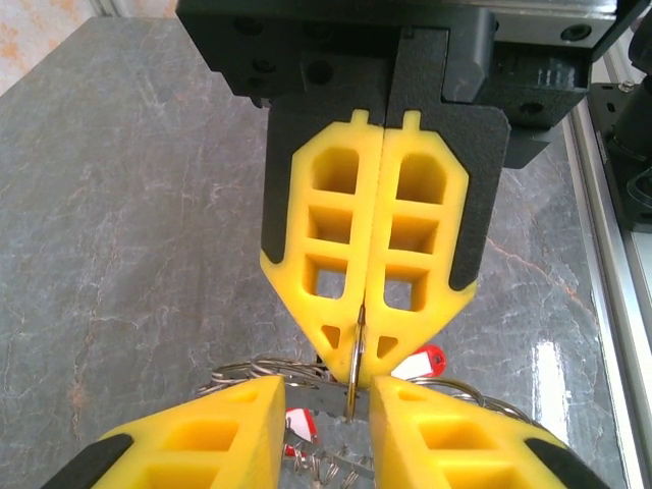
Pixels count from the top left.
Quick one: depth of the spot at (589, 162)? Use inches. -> ~14.7 inches
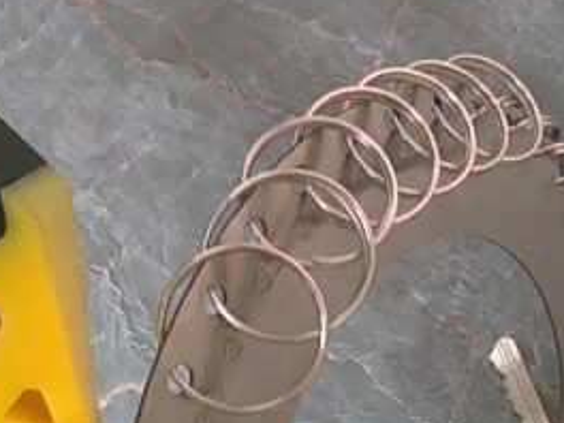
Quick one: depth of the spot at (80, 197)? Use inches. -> ~11.3 inches
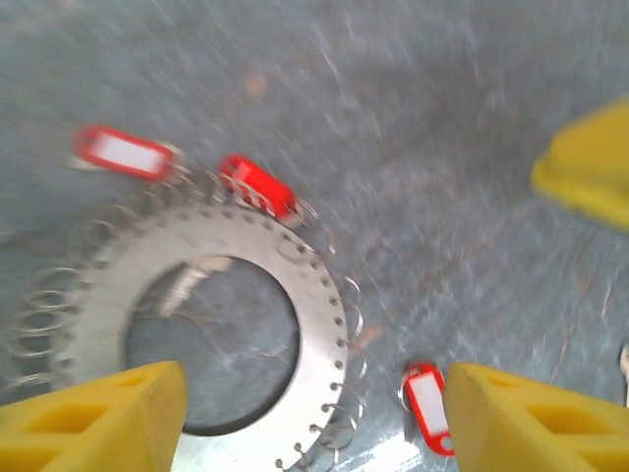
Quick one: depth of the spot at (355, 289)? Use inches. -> ~9.1 inches
